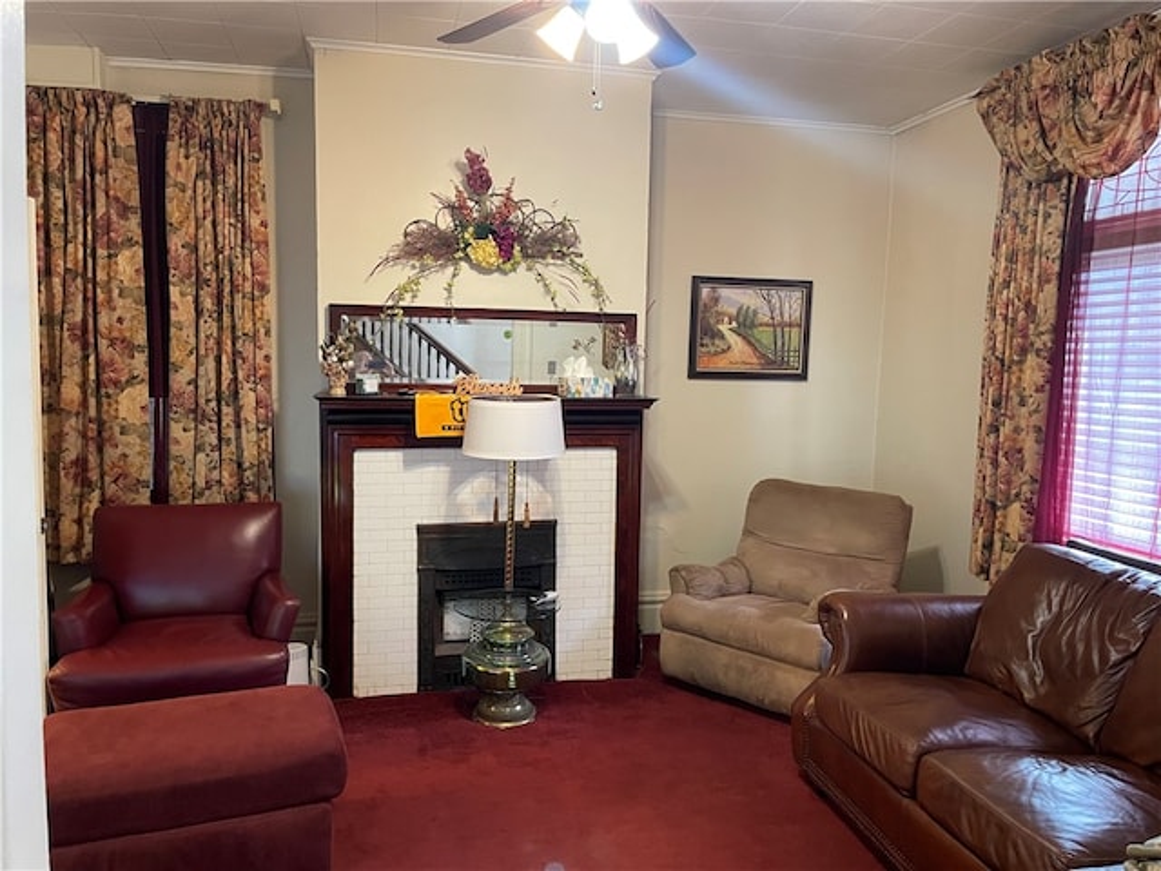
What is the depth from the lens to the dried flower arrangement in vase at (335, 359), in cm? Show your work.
Edges: (342, 330), (342, 396)
True size across the view ~ 27.1 cm
Apparent size = 396 - 330 = 66 px
Focal length ~ 850 px
Depth = focal length * true size / apparent size = 850 * 27.1 / 66 = 349.0 cm
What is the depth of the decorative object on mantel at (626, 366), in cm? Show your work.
Edges: (629, 342), (627, 396)
True size across the view ~ 24.6 cm
Apparent size = sqrt((629 - 627)**2 + (396 - 342)**2) = 54 px
Depth = focal length * true size / apparent size = 850 * 24.6 / 54 = 387.2 cm
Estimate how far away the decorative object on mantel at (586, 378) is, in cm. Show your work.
Edges: (558, 382), (613, 382)
True size across the view ~ 24.4 cm
Apparent size = 613 - 558 = 55 px
Depth = focal length * true size / apparent size = 850 * 24.4 / 55 = 377.1 cm
